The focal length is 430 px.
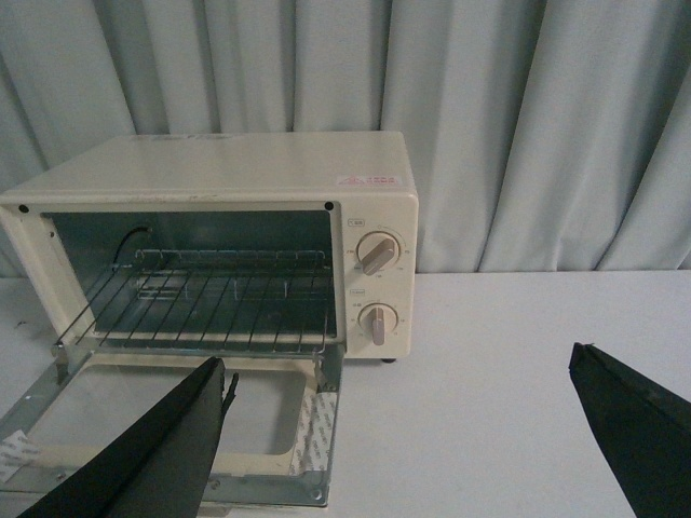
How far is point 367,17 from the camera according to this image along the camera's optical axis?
0.43 metres

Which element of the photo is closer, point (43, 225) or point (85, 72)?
point (43, 225)

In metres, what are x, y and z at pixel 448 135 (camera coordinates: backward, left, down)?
(-0.479, -0.115, -0.144)

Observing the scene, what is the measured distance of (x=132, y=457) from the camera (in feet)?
0.23

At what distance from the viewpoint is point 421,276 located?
1.897 feet

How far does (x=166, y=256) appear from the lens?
532mm

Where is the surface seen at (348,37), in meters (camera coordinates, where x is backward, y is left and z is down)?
(-0.437, -0.002, -0.232)

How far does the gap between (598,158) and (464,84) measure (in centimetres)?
18.2

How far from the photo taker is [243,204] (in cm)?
34.5

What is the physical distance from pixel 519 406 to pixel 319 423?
18.9cm

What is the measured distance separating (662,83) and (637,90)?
0.083 ft

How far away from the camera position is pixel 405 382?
0.42 meters

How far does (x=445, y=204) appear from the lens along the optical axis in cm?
52.9

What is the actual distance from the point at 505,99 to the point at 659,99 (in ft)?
0.54

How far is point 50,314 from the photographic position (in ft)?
1.30

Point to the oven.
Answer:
(227,179)

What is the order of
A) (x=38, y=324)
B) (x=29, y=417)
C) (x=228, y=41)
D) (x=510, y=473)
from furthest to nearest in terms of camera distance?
1. (x=38, y=324)
2. (x=228, y=41)
3. (x=29, y=417)
4. (x=510, y=473)

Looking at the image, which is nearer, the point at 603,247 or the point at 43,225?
the point at 43,225
